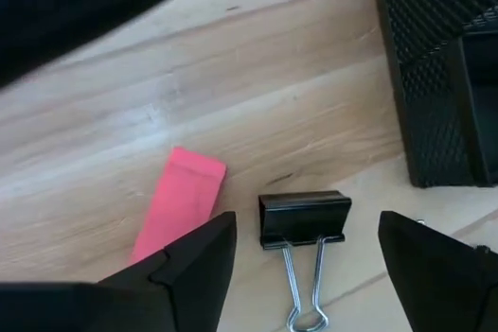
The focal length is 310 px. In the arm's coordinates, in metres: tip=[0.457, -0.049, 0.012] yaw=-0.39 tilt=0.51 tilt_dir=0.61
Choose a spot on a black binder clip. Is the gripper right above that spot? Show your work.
Black binder clip: pixel (304, 219)
Spot straight below the gripper: (307, 225)
Offset right in the picture ~ -0.001 m
Offset up in the picture ~ 0.003 m
Picture right, in the arm's axes = (cos(yaw), sin(yaw)) = (cos(-0.39), sin(-0.39)) = (0.925, -0.380)
Picture up, in the arm's axes = (-sin(yaw), cos(yaw)) = (0.380, 0.925)
Move = offset right * picture right + offset up * picture up = -0.001 * (0.925, -0.380) + 0.003 * (0.380, 0.925) = (0.000, 0.003) m
New position = tip + move = (0.457, -0.049) + (0.000, 0.003) = (0.457, -0.046) m
Length of the move = sqrt(0.000**2 + 0.003**2) = 0.003 m
Lined up (within 0.02 m)? 0.003 < 0.02, so yes
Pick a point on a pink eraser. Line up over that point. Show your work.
Pink eraser: pixel (181, 200)
Spot straight below the gripper: (307, 225)
Offset right in the picture ~ -0.044 m
Offset up in the picture ~ 0.010 m
Picture right, in the arm's axes = (cos(yaw), sin(yaw)) = (cos(-0.39), sin(-0.39)) = (0.925, -0.380)
Picture up, in the arm's axes = (-sin(yaw), cos(yaw)) = (0.380, 0.925)
Move = offset right * picture right + offset up * picture up = -0.044 * (0.925, -0.380) + 0.010 * (0.380, 0.925) = (-0.037, 0.026) m
New position = tip + move = (0.457, -0.049) + (-0.037, 0.026) = (0.420, -0.023) m
Length of the move = sqrt((-0.037)**2 + 0.026**2) = 0.045 m
Lined up to begin with (within 0.02 m)? 0.045 >= 0.02, so no
